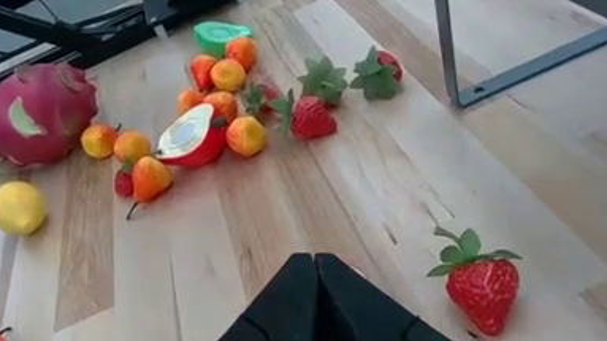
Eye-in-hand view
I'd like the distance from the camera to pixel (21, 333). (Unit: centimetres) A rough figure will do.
34 centimetres

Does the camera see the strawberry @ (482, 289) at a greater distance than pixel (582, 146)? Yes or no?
no

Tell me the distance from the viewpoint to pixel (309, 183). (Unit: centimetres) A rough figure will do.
36 centimetres

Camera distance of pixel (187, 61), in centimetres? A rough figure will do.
56 centimetres

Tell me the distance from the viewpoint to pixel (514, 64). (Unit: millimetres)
389 millimetres

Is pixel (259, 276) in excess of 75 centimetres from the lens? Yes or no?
no

